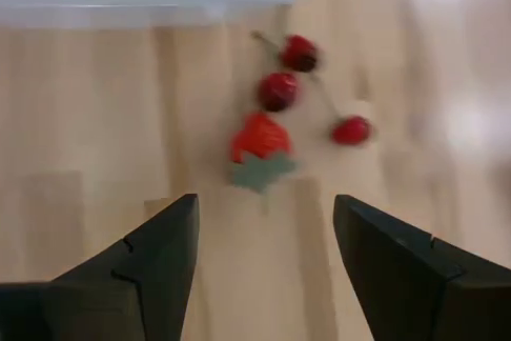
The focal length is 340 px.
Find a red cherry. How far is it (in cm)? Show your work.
Position in the image: (279, 86)
Edge pixels: (258, 92), (297, 92)
Apparent size = 297 − 258 = 39 px
True size ≈ 2.3 cm
Distance = focal length × true size / apparent size = 340 × 2.3 / 39 = 20.1 cm
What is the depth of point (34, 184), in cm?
17.4
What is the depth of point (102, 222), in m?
0.182
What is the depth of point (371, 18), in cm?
24.4
